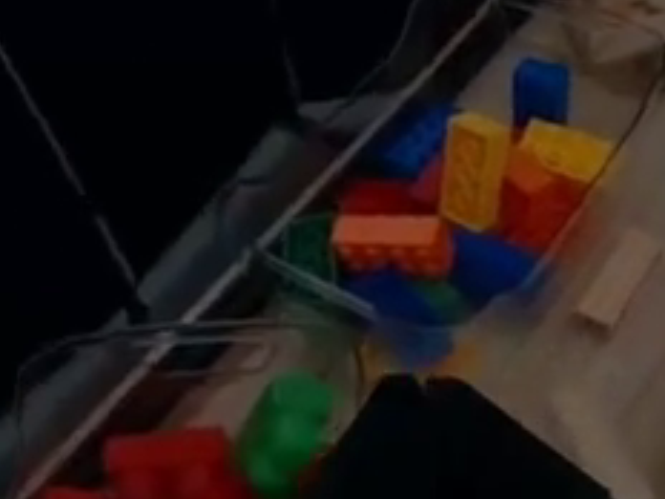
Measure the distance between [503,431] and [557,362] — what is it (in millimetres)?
461

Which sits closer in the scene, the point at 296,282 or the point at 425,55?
the point at 296,282

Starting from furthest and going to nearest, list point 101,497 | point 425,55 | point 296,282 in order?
point 425,55 → point 296,282 → point 101,497

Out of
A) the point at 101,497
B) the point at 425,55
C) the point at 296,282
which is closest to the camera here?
the point at 101,497

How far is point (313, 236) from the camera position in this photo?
0.558 metres

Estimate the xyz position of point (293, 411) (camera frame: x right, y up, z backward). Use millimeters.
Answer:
(-19, -80, -459)

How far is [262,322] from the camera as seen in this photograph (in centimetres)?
55.4

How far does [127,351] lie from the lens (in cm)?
55.3

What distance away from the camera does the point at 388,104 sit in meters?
0.640

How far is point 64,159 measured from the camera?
155.6 cm

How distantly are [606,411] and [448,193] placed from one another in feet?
0.520

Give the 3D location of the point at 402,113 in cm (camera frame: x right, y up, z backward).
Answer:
(4.9, 9.5, -65.2)

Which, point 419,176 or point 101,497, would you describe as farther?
point 419,176

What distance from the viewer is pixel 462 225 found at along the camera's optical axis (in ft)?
1.868

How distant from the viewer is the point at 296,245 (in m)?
0.558

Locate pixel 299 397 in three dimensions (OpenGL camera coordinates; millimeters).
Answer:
(-17, -74, -465)

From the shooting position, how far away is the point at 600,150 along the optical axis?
576 millimetres

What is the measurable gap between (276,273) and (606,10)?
336 millimetres

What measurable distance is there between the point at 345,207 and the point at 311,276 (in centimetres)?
7.0

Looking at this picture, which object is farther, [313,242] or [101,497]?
[313,242]

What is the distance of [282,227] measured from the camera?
579 mm

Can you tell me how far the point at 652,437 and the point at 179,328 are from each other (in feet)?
0.904

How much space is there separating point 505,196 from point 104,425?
0.270 m
